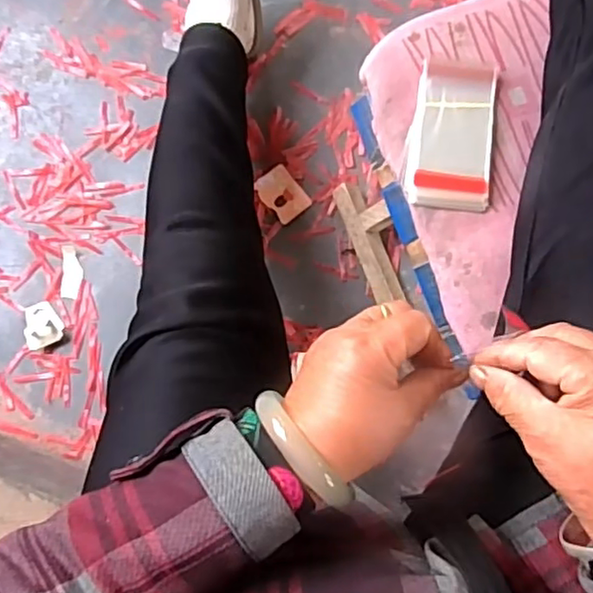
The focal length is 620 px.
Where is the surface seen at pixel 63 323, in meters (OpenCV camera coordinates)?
(-0.294, 0.034, 0.792)

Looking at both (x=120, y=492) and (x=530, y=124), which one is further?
(x=530, y=124)

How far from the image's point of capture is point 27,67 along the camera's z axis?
0.874m

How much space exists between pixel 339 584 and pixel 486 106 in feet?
1.307

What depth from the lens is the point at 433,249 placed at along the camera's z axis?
1.676 ft

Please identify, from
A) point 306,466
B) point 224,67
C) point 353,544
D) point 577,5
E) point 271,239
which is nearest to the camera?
point 306,466

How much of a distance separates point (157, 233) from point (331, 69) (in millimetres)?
380

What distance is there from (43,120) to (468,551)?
0.775 metres

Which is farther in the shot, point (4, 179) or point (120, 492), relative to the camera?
point (4, 179)

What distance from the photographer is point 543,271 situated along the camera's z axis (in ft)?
1.481

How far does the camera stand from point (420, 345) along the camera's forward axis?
320 mm

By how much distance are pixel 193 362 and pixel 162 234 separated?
0.487 ft

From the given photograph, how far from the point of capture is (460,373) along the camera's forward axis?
34.7 cm

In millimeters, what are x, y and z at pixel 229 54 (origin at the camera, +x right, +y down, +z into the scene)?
(-74, -271, 710)

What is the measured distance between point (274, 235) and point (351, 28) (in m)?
0.312

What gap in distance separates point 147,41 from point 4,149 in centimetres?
24.2

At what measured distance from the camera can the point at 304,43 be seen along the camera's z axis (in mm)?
861

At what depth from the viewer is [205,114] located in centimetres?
68.0

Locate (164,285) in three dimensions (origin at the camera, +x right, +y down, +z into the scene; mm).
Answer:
(-120, -10, 569)

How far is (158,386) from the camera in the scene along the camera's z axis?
1.733 feet

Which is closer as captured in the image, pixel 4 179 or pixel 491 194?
pixel 491 194

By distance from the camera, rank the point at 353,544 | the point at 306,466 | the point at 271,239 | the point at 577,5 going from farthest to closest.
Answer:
1. the point at 271,239
2. the point at 577,5
3. the point at 353,544
4. the point at 306,466

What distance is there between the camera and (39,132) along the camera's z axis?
85.3 cm
